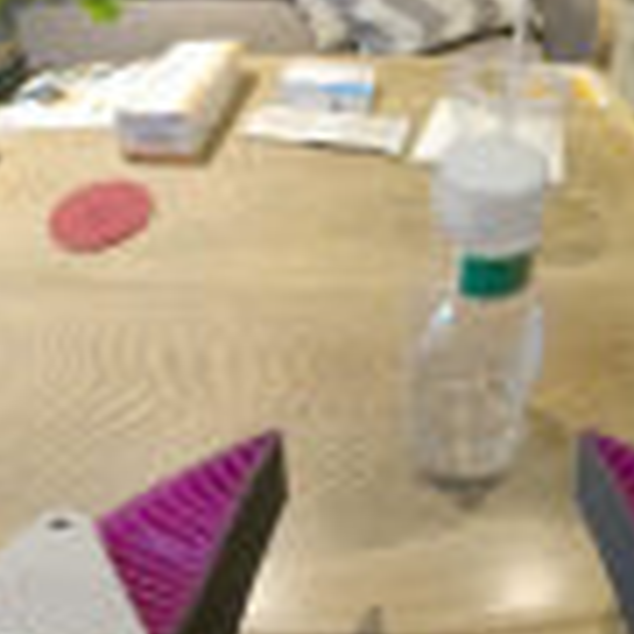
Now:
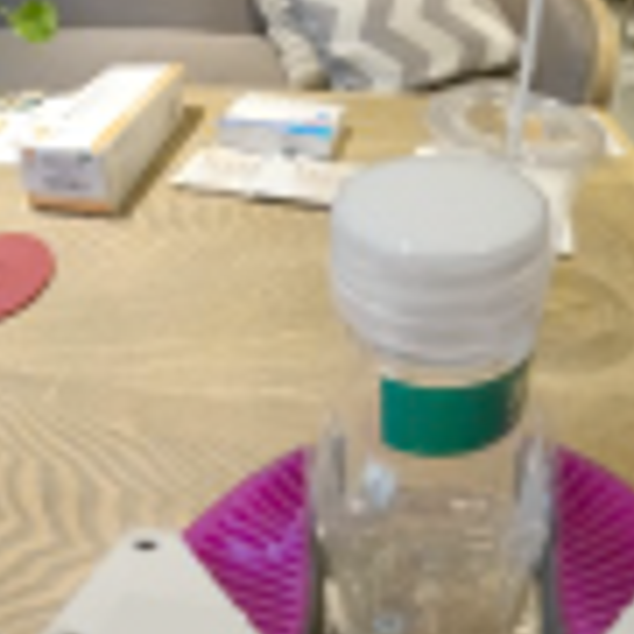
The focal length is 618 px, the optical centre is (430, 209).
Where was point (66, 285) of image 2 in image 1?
[165, 216]
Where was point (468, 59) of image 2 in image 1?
[482, 20]
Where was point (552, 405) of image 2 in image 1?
[545, 285]
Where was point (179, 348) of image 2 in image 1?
[264, 255]
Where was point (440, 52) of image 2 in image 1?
[457, 14]
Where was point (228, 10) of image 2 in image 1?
out of view
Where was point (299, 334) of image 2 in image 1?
[353, 242]
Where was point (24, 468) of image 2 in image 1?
[150, 346]
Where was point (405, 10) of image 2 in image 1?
out of view
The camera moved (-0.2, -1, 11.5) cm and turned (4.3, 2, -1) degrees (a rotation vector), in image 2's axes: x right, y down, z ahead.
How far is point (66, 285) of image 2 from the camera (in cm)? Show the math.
Match in image 1: (165, 216)
Lens distortion: too large to triangulate
Depth by eye ≈ 31.3 cm
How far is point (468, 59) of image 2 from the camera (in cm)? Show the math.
Match in image 1: (482, 20)
Lens distortion: too large to triangulate
Depth by eye ≈ 118.8 cm
